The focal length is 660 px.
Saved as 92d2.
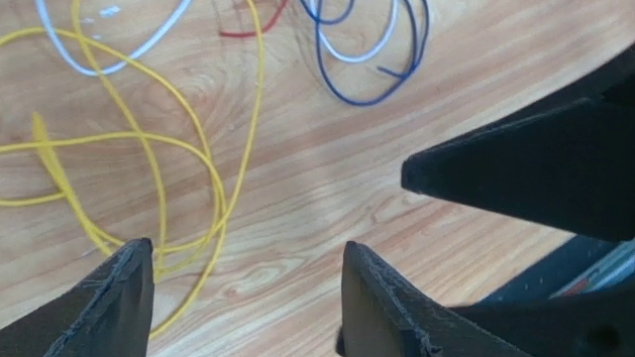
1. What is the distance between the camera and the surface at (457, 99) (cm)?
Roughly 39.9 cm.
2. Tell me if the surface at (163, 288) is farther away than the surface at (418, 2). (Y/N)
N.
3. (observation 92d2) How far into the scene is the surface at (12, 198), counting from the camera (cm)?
Roughly 24.8 cm.
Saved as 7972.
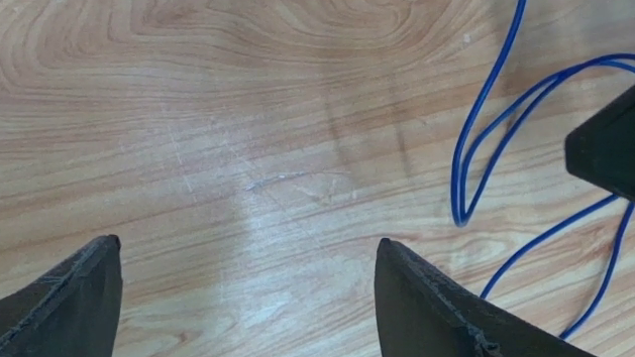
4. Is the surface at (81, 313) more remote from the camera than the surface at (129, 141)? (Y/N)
N.
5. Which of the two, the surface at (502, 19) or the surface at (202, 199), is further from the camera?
The surface at (502, 19).
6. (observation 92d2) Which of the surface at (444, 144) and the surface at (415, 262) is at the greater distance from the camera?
The surface at (415, 262).
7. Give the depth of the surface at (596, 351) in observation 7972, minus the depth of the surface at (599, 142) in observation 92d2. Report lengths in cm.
4.6 cm.
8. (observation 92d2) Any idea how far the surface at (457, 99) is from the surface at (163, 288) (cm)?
Roughly 21.3 cm.
